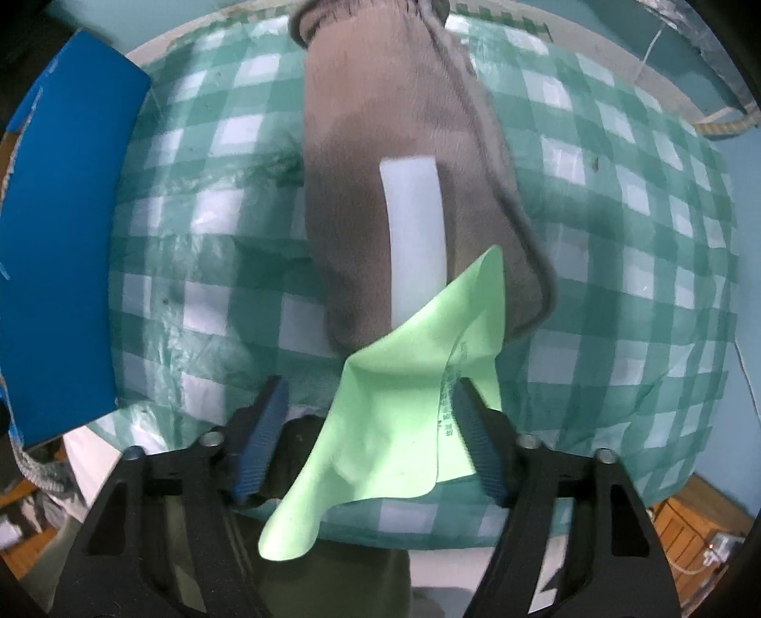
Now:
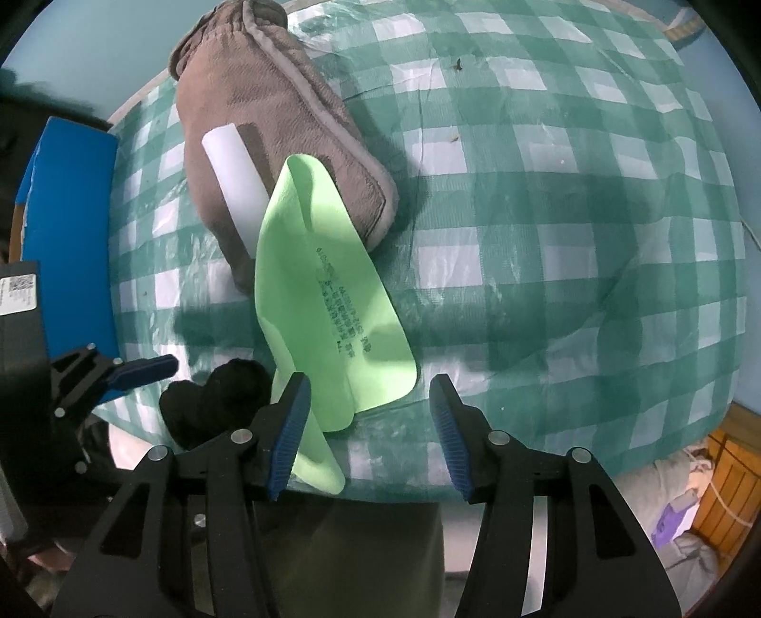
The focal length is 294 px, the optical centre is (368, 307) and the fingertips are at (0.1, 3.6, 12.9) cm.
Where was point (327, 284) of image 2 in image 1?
[452, 369]
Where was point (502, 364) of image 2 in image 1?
[563, 446]
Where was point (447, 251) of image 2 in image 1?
[556, 352]
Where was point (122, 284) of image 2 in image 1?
[129, 275]
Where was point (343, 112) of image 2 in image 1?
[515, 186]
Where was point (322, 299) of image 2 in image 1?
[440, 381]
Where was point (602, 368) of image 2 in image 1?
[623, 451]
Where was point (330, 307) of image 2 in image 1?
[443, 388]
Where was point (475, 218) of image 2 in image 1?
[582, 328]
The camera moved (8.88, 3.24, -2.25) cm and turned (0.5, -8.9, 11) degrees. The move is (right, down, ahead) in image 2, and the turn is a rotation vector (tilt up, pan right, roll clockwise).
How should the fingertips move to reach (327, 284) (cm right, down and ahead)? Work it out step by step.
Match in image 1: (452, 369)
Lens distortion: small
Corrected for the turn = (452, 369) rotated by (-0.5, 8.9, -11) degrees = (516, 353)
Shift in x = 516 - 327 = 189 px
Pixels from centre = 516 - 368 = 148 px
Depth = (focal length · move right - pixels from centre · move ahead) / shift = (294 · 8.88 - 148 · (-2.25)) / 189 = (2610.72 - (-333)) / 189 = 2943.72 / 189 = 15.6 cm
Right of the camera = (x - centre x) · depth / focal length = (327 - 368) · 15.6 / 294 = -2.2 cm
Down from the camera = (y - centre y) · depth / focal length = (284 - 307) · 15.6 / 294 = -1.2 cm
From the fingertips = (right, down, depth) - fingertips = (-2.2, -1.2, 15.6) - (0.1, 3.6, 12.9) = (-2.3, -4.8, 2.7) cm
Between the fingers? no
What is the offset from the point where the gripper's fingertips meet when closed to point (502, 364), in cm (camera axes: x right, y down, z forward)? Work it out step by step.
Match in image 1: (563, 446)
Lens distortion: too large to triangulate
Estimated depth ≈ 14.0 cm
Right of the camera ≈ 7.0 cm
Down from the camera ≈ 3.0 cm
From the fingertips = (right, down, depth) - fingertips = (7.0, 3.0, 14.0) - (0.1, 3.6, 12.9) = (6.9, -0.6, 1.1) cm
Between the fingers? no
